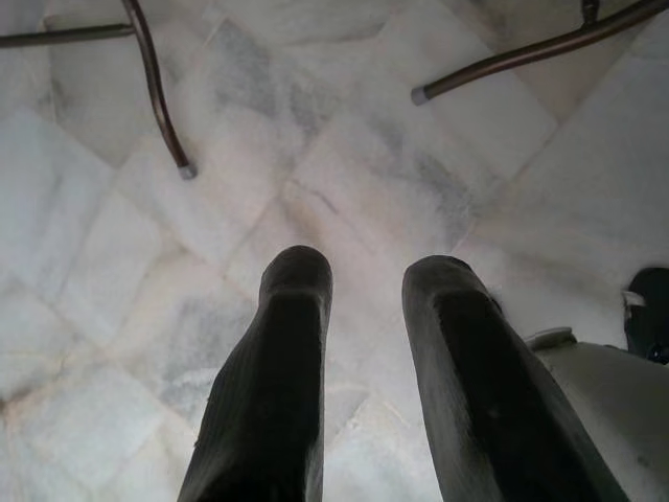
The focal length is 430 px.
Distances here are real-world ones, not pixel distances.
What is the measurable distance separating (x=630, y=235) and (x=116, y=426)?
874mm

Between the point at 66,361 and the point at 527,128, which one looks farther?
the point at 66,361

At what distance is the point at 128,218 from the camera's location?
744 mm

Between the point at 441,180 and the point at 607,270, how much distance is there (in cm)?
26.1

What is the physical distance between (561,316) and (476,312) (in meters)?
0.611

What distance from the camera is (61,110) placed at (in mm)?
788

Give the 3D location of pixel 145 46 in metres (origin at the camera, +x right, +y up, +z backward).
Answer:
(-0.271, 0.289, -0.603)

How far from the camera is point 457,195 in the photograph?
0.629m

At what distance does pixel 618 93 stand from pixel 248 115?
54.8 centimetres

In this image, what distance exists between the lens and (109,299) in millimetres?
750

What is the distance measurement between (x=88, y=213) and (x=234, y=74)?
362mm

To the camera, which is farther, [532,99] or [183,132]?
[183,132]

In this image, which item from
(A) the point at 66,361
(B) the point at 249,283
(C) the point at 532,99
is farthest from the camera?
(A) the point at 66,361

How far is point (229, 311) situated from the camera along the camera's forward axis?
0.701 m

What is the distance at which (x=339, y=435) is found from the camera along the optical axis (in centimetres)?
66.2

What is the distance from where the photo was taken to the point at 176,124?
0.725 m

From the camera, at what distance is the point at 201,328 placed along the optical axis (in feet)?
2.335

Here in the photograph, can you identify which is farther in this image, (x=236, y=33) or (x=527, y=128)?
(x=236, y=33)

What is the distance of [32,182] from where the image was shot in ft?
2.605

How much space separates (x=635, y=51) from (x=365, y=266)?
1.574 feet

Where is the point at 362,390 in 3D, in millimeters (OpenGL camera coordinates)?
(39, -217, -656)

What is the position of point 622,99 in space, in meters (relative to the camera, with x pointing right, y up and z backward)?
(0.397, 0.208, -0.587)

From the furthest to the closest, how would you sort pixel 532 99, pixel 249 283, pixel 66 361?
pixel 66 361
pixel 249 283
pixel 532 99
